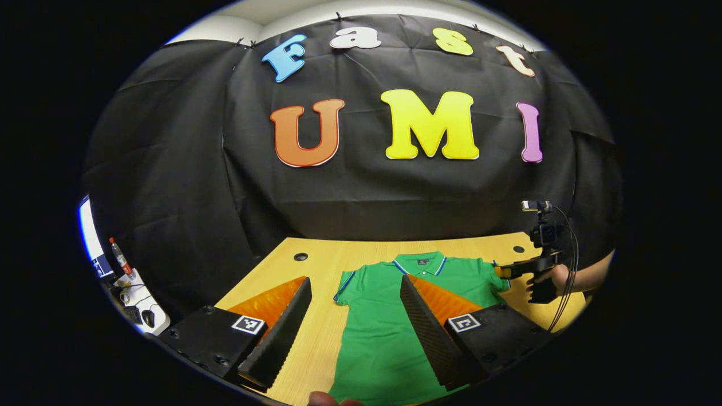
- depth to the spot at pixel (306,181): 0.663 meters
- the spot at pixel (271,126) z distance from camera: 0.634 meters
- the spot at pixel (307,98) z-depth: 0.587 meters
- distance from camera to the spot at pixel (338,204): 0.674 meters
- measured depth of the spot at pixel (275,87): 0.579 meters
- the spot at pixel (338,204) to the spot at pixel (303,145) dist: 0.291 meters
